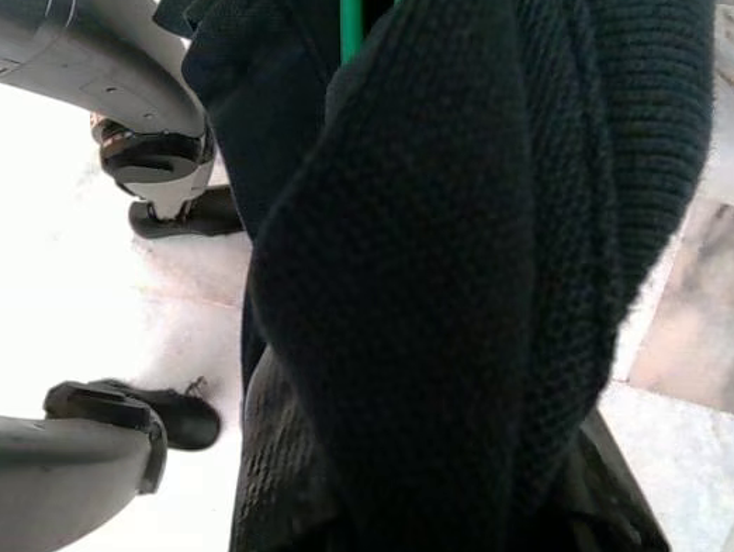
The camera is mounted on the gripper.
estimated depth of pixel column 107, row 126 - 404 mm
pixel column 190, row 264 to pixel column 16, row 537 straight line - 492 mm
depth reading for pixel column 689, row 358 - 774 mm
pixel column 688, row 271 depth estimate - 795 mm
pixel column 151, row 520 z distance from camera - 697 mm
